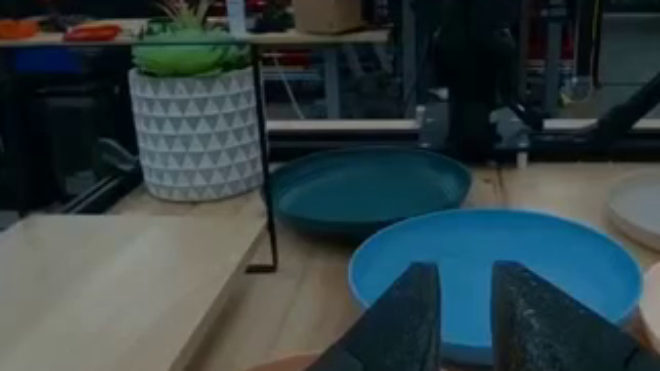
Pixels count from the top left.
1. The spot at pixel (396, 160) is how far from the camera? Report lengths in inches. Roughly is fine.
28 inches
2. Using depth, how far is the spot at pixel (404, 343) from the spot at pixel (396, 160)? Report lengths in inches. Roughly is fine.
26 inches
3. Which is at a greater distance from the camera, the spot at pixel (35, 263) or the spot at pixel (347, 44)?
The spot at pixel (347, 44)
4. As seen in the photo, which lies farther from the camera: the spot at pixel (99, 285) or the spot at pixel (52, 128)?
The spot at pixel (52, 128)
